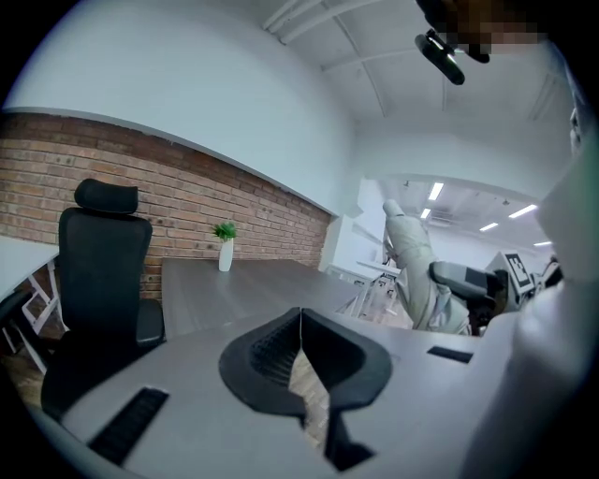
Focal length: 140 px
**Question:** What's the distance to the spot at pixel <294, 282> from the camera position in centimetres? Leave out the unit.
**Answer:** 91

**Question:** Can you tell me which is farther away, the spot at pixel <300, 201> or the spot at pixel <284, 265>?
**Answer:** spot at pixel <300, 201>

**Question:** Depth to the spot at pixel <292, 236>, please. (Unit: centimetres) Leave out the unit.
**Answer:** 154

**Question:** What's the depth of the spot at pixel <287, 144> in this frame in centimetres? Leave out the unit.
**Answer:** 107

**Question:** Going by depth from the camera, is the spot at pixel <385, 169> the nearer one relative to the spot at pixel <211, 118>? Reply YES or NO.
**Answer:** NO.

